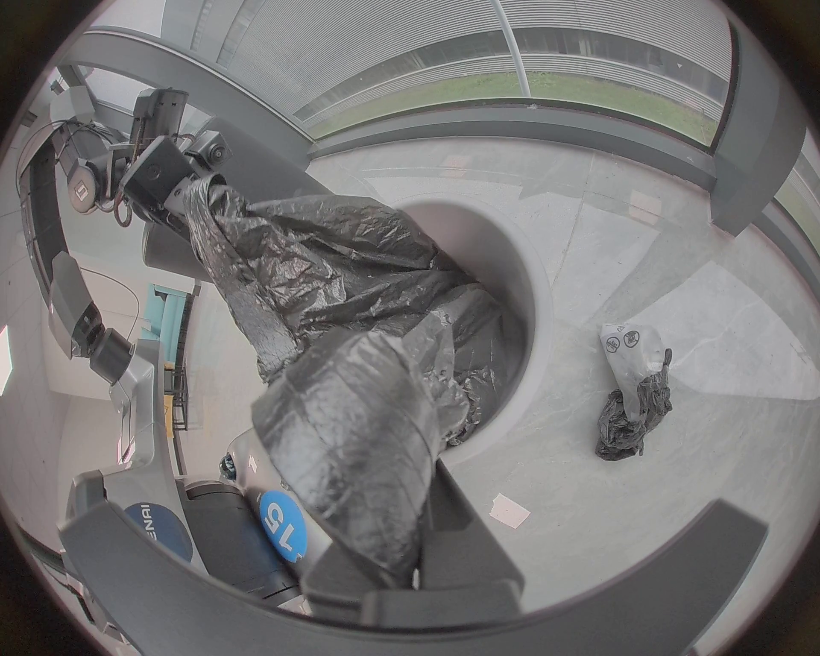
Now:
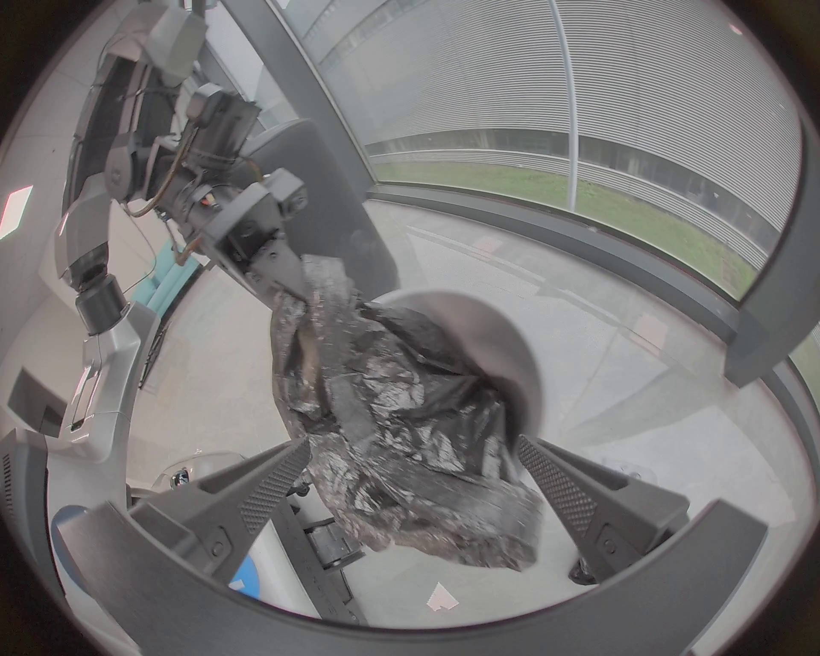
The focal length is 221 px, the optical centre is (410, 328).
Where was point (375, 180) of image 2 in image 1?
[311, 139]
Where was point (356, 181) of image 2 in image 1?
[288, 148]
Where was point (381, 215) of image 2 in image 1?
[327, 169]
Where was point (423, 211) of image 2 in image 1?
[365, 149]
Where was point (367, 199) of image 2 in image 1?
[309, 161]
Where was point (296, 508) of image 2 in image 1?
hidden
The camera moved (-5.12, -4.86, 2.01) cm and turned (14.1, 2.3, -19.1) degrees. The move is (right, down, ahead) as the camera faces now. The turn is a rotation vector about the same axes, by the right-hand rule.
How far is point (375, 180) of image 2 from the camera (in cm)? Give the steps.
In image 1: (311, 139)
Lens distortion: too large to triangulate
Estimated depth ~ 99.6 cm
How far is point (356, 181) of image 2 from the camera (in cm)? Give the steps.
In image 1: (288, 148)
Lens distortion: too large to triangulate
Estimated depth ~ 95.8 cm
